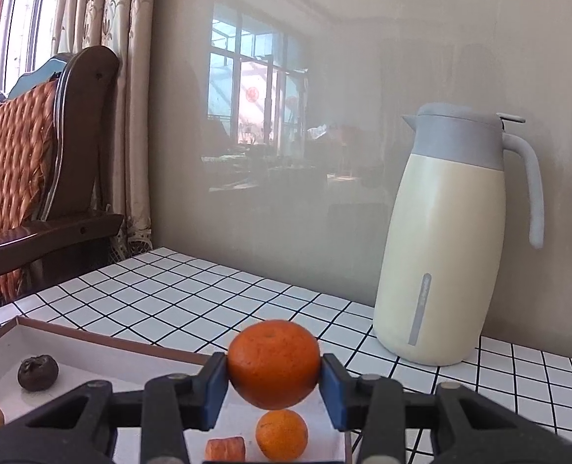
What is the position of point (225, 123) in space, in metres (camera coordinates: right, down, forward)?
(-0.100, -0.186, 0.601)

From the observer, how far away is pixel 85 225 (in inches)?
23.07

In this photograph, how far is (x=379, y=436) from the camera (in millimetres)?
64

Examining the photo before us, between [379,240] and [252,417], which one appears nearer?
[252,417]

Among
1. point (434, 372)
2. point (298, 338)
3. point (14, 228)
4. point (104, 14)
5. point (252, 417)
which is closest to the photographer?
point (298, 338)

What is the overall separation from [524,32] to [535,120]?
0.12 meters

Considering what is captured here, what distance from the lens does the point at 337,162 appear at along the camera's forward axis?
52.1cm

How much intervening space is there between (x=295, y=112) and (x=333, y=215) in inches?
6.53

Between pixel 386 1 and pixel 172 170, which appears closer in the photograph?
pixel 386 1

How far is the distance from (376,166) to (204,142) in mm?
308

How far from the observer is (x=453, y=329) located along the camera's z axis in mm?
343

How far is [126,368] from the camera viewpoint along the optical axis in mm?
290

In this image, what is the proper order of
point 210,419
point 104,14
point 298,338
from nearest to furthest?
point 210,419 → point 298,338 → point 104,14

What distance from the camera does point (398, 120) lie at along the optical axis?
467 mm

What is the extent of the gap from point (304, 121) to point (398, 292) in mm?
296

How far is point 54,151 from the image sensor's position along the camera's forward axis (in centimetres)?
57.6

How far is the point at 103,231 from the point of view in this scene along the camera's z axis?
24.75 inches

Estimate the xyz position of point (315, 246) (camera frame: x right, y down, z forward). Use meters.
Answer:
(0.045, 0.021, 0.561)

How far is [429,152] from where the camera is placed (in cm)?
34.1

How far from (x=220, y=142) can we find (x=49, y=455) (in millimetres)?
602

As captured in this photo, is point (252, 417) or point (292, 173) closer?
point (252, 417)

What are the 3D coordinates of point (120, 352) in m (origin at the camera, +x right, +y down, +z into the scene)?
(-0.145, 0.103, 0.288)

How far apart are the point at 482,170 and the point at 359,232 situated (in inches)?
9.09
